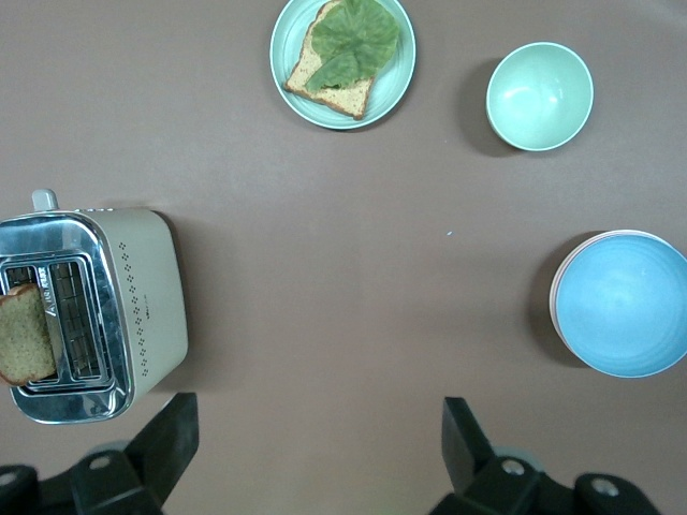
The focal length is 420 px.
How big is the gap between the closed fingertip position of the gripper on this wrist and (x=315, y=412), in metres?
0.527

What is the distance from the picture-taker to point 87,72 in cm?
60.2

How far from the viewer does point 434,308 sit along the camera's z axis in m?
0.627

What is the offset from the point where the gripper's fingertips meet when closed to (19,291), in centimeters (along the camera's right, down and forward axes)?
(-35.6, -3.0, 29.8)

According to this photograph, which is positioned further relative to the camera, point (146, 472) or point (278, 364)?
point (278, 364)

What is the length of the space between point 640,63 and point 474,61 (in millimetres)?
225

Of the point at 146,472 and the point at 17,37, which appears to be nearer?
the point at 146,472

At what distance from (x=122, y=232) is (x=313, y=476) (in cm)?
47.6

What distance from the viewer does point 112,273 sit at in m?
0.467

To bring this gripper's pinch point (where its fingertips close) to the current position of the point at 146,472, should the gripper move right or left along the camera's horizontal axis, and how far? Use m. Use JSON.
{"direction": "left", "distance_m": 0.045}

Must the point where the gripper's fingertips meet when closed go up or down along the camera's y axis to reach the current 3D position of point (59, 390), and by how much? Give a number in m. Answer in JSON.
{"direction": "down", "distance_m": 0.089}

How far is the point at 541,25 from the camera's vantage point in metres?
0.567

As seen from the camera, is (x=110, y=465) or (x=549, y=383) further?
(x=549, y=383)

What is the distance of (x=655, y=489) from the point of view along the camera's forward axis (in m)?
0.647

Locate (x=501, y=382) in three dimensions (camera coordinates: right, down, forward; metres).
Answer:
(0.238, 0.185, 0.637)

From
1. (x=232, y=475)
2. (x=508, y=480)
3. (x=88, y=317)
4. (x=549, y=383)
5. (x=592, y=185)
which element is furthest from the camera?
(x=232, y=475)

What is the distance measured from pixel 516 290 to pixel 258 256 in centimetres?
39.0

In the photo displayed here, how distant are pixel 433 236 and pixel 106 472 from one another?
1.812ft

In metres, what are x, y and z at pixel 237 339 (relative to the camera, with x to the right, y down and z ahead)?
(-0.170, 0.121, 0.649)

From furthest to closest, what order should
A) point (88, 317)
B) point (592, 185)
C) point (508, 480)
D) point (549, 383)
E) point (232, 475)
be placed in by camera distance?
1. point (232, 475)
2. point (549, 383)
3. point (592, 185)
4. point (88, 317)
5. point (508, 480)

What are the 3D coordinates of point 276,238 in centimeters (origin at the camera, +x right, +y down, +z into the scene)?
(-10.6, -3.5, 62.5)

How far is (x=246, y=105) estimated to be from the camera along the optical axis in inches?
23.63

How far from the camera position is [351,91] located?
56.7cm

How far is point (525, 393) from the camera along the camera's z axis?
63.7 cm

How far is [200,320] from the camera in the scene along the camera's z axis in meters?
0.648

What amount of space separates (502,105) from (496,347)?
1.148 ft

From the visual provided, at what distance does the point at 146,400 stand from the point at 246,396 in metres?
0.165
